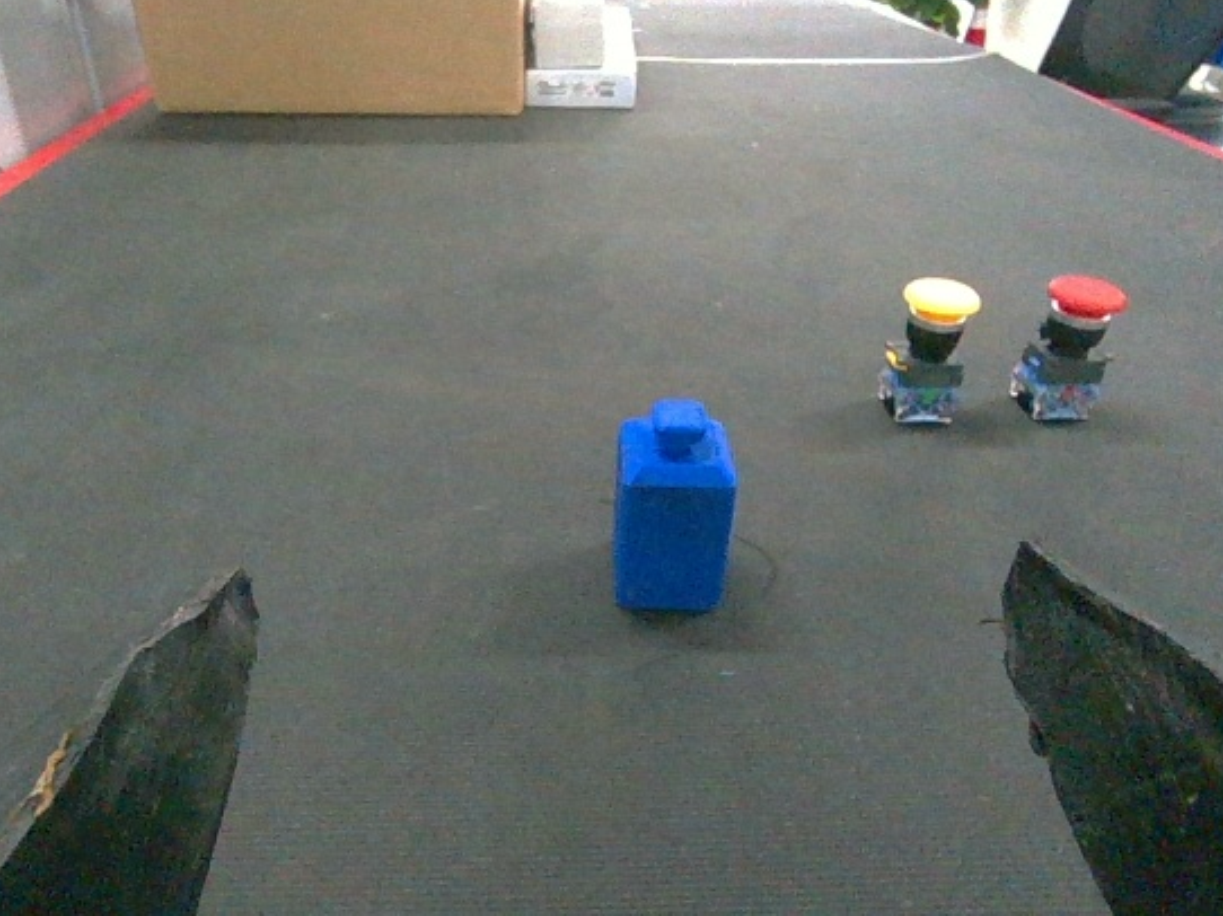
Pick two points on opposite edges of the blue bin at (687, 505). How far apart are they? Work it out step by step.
True size: about 4.7 cm
Opposite edges: (617, 503), (735, 507)
Apparent size = sqrt((735 - 617)^2 + (507 - 503)^2) = 118 px
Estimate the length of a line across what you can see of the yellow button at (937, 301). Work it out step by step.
True size: about 3.9 cm
Opposite edges: (905, 301), (980, 301)
Apparent size = 980 - 905 = 75 px
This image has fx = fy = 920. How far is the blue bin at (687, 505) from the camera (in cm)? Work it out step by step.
Depth = focal length * true size / apparent size = 920 * 4.7 / 118 = 36.6 cm
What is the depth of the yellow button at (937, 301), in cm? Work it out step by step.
Depth = focal length * true size / apparent size = 920 * 3.9 / 75 = 47.8 cm
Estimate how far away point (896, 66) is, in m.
1.388
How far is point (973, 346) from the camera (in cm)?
60.4
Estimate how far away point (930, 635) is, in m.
0.387
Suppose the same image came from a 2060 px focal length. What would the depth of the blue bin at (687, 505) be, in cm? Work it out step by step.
Depth = focal length * true size / apparent size = 2060 * 4.7 / 118 = 82.1 cm
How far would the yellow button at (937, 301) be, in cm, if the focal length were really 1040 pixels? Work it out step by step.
Depth = focal length * true size / apparent size = 1040 * 3.9 / 75 = 54.1 cm
